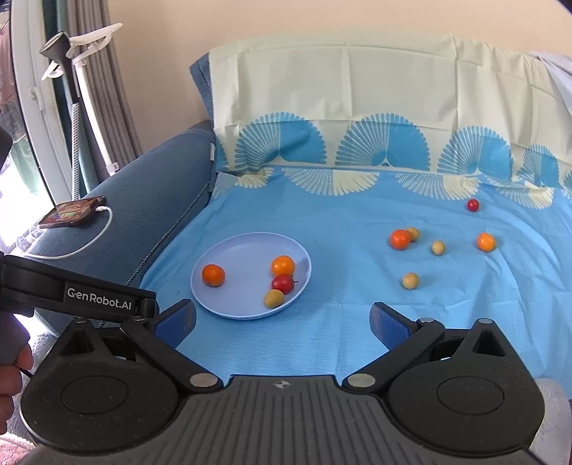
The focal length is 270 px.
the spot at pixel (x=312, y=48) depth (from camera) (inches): 22.3
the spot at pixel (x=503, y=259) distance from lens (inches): 14.5
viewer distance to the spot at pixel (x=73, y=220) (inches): 13.0
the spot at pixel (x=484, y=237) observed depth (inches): 15.7
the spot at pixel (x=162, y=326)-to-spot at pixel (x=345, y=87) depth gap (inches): 20.0
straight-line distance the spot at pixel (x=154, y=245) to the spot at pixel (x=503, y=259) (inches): 26.1
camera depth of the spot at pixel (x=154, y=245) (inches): 18.7
